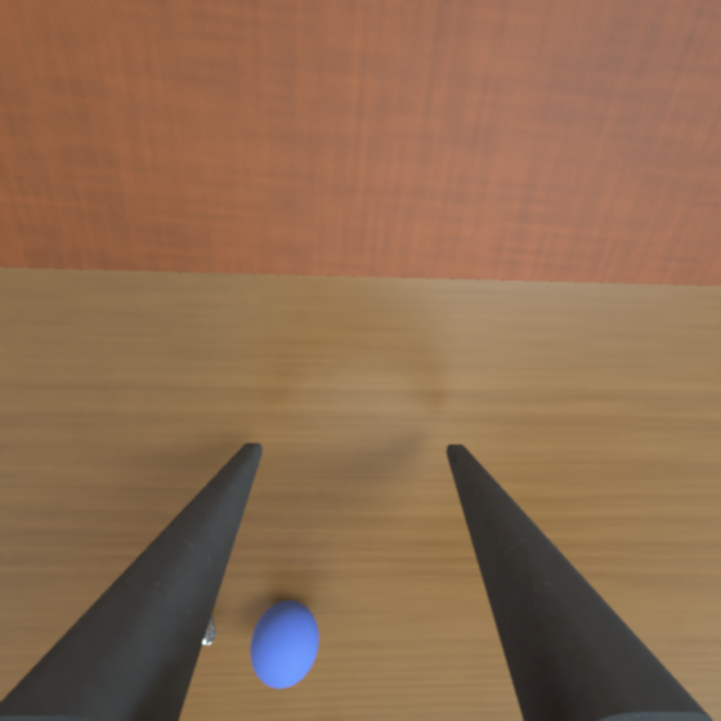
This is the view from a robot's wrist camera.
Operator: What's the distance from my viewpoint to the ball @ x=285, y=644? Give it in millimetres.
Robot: 151 millimetres.
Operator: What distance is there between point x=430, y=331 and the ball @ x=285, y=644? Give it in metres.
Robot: 0.155 metres.
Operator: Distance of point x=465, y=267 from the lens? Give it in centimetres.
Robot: 11.1 centimetres.
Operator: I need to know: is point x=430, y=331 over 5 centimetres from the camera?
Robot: Yes.
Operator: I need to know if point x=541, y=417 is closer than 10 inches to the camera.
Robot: Yes.
